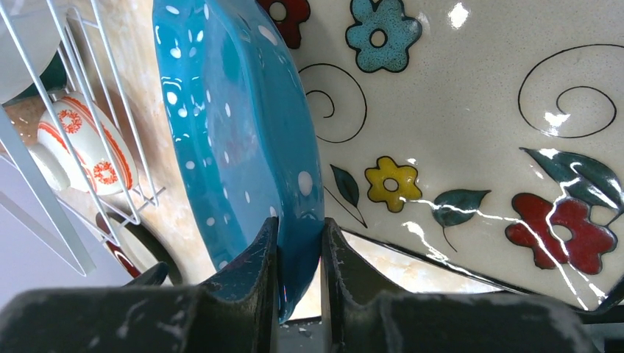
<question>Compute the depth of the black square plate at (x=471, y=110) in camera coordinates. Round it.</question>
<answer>~6 inches.</answer>
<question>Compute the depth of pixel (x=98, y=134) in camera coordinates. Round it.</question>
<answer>~11 inches.</answer>
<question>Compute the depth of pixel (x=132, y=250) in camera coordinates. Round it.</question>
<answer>~23 inches.</answer>
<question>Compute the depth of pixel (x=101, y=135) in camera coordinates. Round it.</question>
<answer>~11 inches.</answer>
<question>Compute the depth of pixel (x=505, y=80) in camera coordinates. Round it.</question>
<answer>~5 inches.</answer>
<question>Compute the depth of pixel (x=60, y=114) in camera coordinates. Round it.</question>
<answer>~11 inches.</answer>
